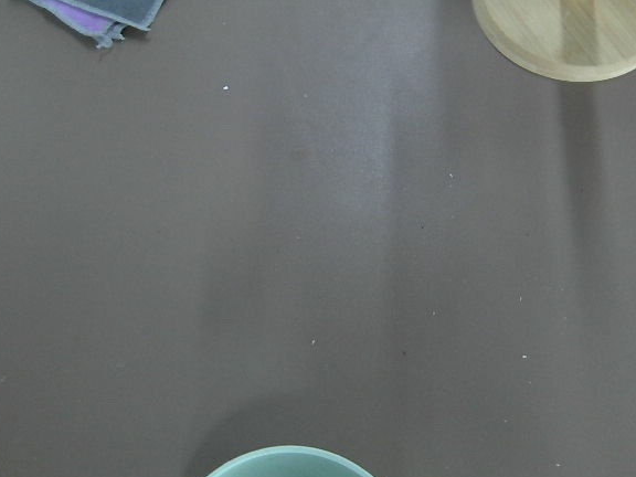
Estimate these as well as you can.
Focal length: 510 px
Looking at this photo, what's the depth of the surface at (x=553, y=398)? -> 0.313 m
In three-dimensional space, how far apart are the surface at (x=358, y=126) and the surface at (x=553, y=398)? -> 0.225 m
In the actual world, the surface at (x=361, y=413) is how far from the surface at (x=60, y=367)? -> 0.199 m
